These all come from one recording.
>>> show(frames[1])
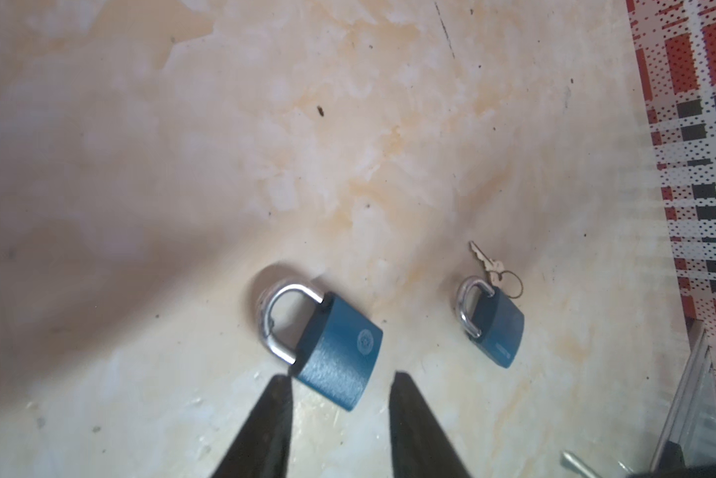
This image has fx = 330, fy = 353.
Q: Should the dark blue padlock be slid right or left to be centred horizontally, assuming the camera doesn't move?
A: left
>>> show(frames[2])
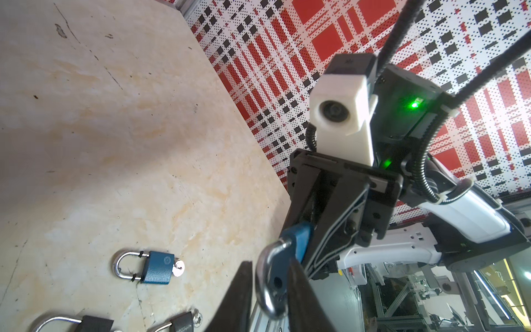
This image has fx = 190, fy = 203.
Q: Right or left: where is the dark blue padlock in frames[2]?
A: left
